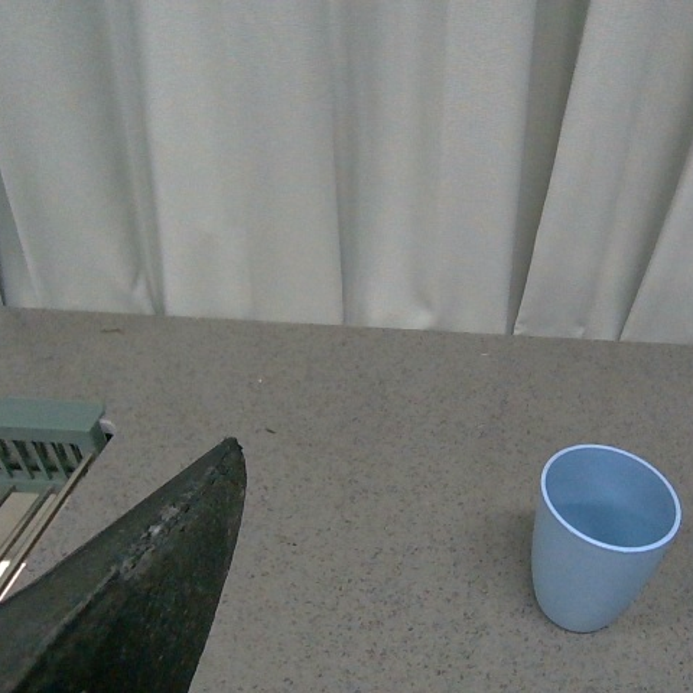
> Sanity check: how long is the blue cup really?
112 mm.
> Looking at the blue cup, how wide is it?
73 mm.
> If I'm looking through this camera, how far away is the blue cup?
378 mm.
